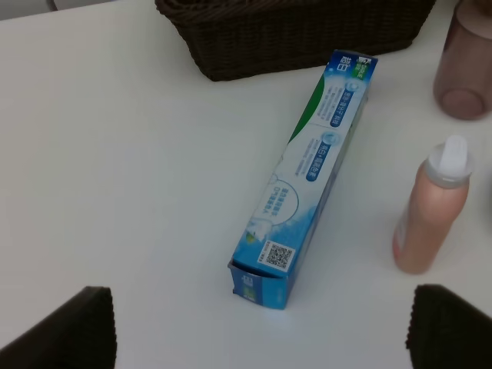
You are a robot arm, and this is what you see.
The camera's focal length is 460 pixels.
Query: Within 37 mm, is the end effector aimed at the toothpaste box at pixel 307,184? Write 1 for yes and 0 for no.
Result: 0
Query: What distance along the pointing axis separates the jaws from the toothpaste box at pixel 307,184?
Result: The forward offset of the toothpaste box at pixel 307,184 from the gripper's fingertips along the tool axis is 21.7 cm.
